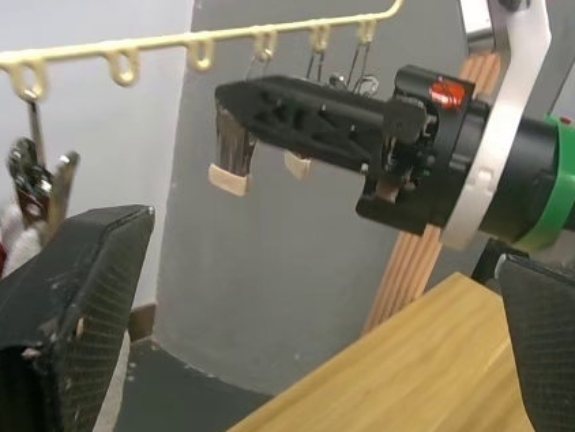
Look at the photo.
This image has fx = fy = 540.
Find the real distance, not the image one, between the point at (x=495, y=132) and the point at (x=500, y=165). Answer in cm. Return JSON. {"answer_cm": 1}
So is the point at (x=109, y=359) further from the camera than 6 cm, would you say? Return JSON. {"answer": true}
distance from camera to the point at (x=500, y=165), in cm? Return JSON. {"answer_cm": 18}
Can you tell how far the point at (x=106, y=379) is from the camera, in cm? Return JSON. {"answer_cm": 8}
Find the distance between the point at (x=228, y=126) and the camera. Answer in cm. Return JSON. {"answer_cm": 20}
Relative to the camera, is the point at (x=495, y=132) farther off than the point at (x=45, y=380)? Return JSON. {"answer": true}
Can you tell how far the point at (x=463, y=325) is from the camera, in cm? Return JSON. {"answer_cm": 54}
